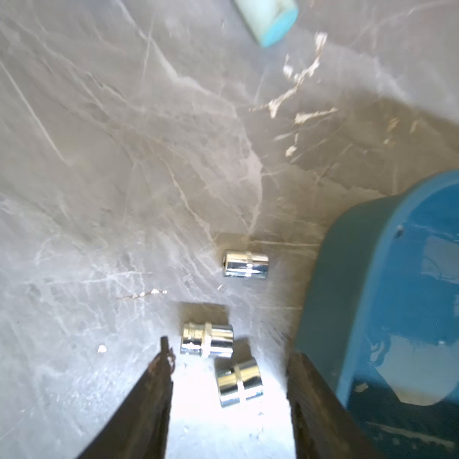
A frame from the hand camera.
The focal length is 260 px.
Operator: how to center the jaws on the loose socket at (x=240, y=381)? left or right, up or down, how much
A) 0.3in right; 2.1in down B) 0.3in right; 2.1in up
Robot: A) 0.3in right; 2.1in down
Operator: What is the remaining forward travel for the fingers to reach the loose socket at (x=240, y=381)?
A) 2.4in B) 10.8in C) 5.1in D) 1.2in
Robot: D) 1.2in
